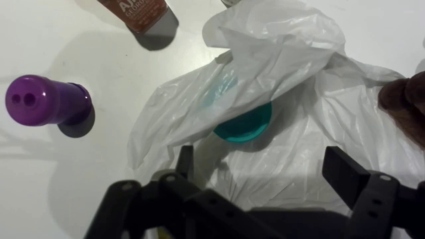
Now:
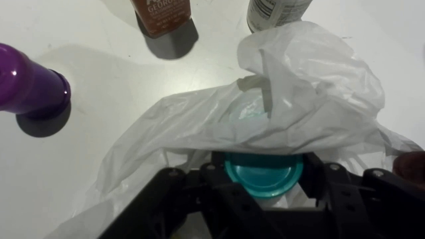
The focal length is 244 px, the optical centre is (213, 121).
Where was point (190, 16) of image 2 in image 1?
[167, 5]
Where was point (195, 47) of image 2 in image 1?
[178, 33]
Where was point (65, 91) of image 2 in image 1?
[85, 97]
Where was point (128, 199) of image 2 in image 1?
[152, 170]
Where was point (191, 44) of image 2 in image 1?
[174, 31]
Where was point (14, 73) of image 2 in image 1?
[44, 94]
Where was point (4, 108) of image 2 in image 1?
[47, 122]
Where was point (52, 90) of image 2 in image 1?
[75, 99]
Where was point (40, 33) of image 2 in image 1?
[53, 54]
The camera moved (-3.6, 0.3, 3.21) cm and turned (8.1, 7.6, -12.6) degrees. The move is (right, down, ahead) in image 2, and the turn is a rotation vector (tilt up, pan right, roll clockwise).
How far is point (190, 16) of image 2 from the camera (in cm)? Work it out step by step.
In image 1: (167, 5)
Lens distortion: small
With the camera's turn undone = (167, 5) rotated by (-8.1, -7.6, 12.6) degrees = (159, 32)
Disparity in x = 159 - 190 = -31 px
Pixels from centre = 159 - 213 = -54 px
Depth = (focal length · move right - pixels from centre · move ahead) / disparity = (244 · (-3.6) - (-54) · 3.21) / (-31) = (-878.4 - (-173.34)) / (-31) = -705.06 / (-31) = 22.7 cm
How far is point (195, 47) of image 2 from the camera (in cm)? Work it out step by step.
In image 1: (178, 33)
Lens distortion: small
With the camera's turn undone = (178, 33) rotated by (-8.1, -7.6, 12.6) degrees = (163, 60)
Disparity in x = 163 - 195 = -32 px
Pixels from centre = 163 - 213 = -50 px
Depth = (focal length · move right - pixels from centre · move ahead) / disparity = (244 · (-3.6) - (-50) · 3.21) / (-32) = (-878.4 - (-160.5)) / (-32) = -717.9 / (-32) = 22.4 cm
